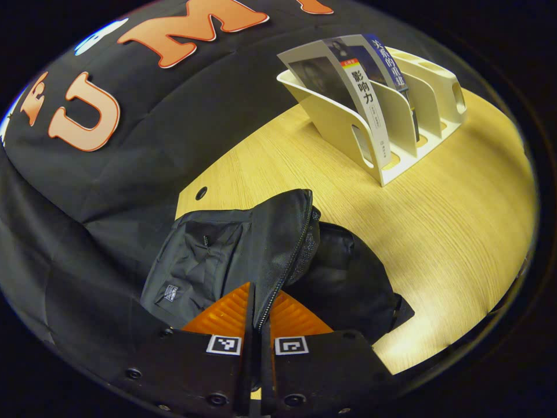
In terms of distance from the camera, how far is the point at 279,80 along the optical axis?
277mm

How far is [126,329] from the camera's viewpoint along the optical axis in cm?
39.5

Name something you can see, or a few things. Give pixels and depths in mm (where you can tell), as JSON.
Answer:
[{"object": "white-spined book", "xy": [367, 107], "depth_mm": 186}, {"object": "white bookshelf", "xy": [338, 128], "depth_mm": 265}, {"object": "wooden table", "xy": [437, 220]}, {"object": "black schoolbag", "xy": [212, 255], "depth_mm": 304}, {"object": "blue book", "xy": [387, 58]}]

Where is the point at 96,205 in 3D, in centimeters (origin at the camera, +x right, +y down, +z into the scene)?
(-85.8, -2.7, 56.5)

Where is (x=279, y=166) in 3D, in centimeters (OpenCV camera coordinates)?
(0.5, -11.3, 43.1)

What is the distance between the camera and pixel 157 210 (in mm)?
753

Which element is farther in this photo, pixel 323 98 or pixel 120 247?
pixel 120 247

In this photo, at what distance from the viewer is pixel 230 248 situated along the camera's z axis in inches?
11.91

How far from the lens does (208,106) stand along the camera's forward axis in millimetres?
479

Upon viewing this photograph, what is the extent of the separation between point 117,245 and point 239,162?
78.2cm

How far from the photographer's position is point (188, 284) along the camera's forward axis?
0.28 metres

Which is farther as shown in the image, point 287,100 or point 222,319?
point 287,100

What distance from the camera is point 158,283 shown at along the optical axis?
29.5 centimetres

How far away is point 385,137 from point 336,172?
12.5 centimetres

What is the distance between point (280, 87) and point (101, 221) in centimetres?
106.8

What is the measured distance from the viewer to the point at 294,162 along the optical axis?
1.345 feet

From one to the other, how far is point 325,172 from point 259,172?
0.18 meters

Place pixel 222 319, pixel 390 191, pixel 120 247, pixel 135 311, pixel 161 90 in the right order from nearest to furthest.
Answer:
pixel 222 319, pixel 390 191, pixel 161 90, pixel 135 311, pixel 120 247
